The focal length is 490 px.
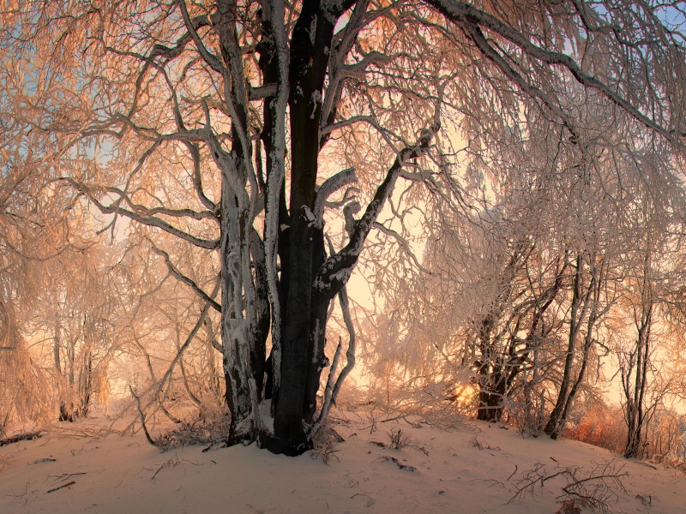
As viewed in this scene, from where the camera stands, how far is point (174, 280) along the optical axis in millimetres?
11131

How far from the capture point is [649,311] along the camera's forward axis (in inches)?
317

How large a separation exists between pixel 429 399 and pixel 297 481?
4.35m

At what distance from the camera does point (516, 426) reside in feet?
31.5

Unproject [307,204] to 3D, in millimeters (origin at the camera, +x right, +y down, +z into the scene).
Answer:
(-365, -540, 5044)

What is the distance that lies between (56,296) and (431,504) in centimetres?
952

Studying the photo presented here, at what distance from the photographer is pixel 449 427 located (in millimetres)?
7357

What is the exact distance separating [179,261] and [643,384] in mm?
7983

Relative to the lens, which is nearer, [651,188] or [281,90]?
[651,188]

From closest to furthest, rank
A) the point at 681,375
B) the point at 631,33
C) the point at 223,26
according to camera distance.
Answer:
the point at 631,33 → the point at 223,26 → the point at 681,375

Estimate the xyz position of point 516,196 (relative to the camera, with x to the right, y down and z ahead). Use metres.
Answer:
(3.00, -1.04, 8.50)

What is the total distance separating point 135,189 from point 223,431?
11.2ft

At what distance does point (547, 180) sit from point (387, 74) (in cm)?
208

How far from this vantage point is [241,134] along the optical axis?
5.10 meters

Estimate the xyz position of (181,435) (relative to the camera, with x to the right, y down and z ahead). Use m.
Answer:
(-1.87, 2.07, 5.69)

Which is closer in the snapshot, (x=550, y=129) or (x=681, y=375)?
(x=550, y=129)

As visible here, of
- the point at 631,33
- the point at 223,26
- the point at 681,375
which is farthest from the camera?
the point at 681,375

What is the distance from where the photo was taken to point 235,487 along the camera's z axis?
13.3 feet

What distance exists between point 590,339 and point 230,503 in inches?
290

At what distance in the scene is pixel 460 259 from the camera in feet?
20.0

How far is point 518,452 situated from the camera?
6.56 meters

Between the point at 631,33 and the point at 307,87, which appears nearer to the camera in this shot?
the point at 631,33

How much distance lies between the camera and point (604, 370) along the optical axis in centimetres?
1024
